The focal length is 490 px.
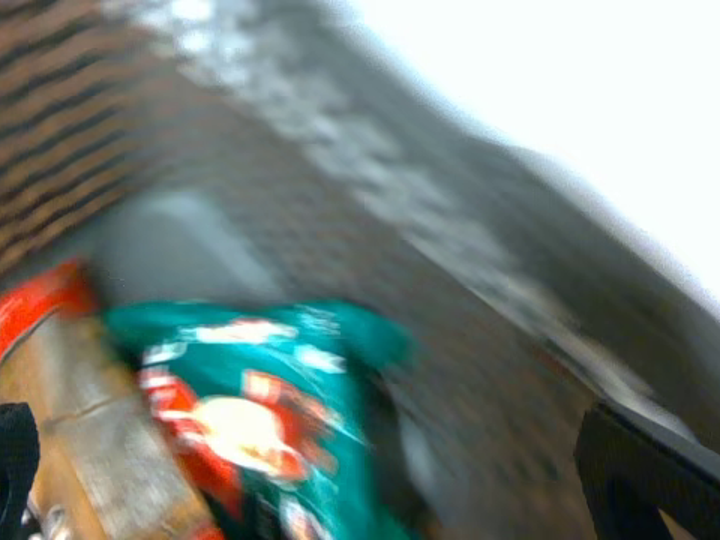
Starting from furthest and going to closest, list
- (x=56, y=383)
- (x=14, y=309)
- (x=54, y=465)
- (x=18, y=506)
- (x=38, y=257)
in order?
(x=38, y=257) > (x=14, y=309) > (x=56, y=383) > (x=54, y=465) > (x=18, y=506)

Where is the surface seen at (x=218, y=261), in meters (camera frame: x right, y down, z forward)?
(-0.126, -0.007, 0.420)

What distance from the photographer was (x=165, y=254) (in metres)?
0.41

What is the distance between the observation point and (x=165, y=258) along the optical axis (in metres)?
0.41

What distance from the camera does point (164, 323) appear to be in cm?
31.6

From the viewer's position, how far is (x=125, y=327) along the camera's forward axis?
0.33 meters

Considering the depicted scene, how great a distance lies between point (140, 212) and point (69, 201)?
64 mm

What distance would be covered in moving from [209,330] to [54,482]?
0.411ft

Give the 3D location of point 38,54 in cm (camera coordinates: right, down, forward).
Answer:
(-19.1, -12.8, 26.8)

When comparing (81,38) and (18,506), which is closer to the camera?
(18,506)

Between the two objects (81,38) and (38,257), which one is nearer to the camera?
(81,38)

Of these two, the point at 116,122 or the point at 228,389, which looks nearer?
the point at 228,389

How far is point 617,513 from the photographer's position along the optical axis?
8.8 cm

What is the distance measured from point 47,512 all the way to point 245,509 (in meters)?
0.12

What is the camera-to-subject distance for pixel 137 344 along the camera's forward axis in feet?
1.05

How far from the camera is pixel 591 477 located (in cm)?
9.4

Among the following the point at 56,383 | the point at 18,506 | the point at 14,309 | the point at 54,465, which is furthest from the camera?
the point at 14,309

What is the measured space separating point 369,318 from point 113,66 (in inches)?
9.56

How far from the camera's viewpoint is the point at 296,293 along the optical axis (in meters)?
0.41

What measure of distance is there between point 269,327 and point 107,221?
0.20 m

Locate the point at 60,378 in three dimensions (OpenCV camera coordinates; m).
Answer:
(-0.198, 0.072, 0.303)

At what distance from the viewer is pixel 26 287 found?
13.76 inches

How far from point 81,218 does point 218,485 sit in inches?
9.56
